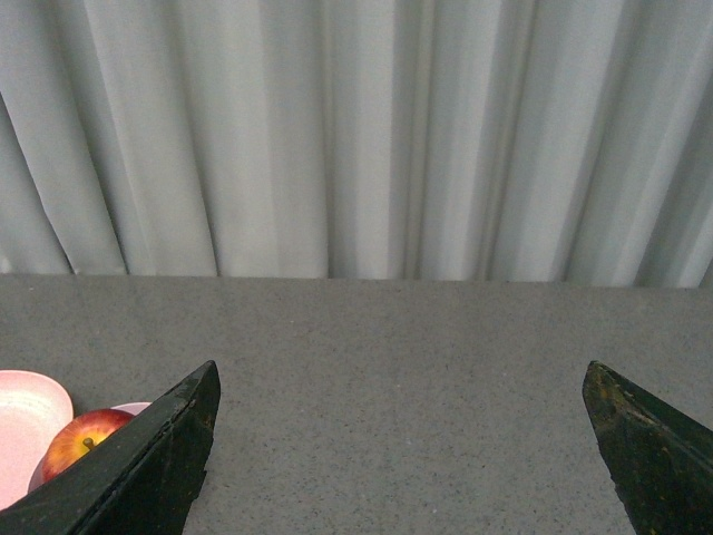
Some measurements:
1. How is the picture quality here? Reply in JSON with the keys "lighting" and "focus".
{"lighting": "soft and fairly even", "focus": "mostly sharp"}
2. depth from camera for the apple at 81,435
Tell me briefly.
Estimated at 33.2 centimeters.
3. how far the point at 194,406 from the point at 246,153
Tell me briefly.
roughly 56.5 centimeters
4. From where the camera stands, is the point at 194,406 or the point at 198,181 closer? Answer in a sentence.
The point at 194,406 is closer to the camera.
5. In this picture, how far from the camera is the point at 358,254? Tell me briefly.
Somewhere near 68.8 centimeters.
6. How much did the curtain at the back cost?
Can't tell from the photo.
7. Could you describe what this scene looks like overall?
A dark grey, speckled surface stretches out in front of a pale grey pleated curtain. At the lower left, a red and yellow apple sits in a pinkish dish beside another pink dish that is cut off by the edge of the photo. Two dark gripper fingers reach in from the bottom left and bottom right.
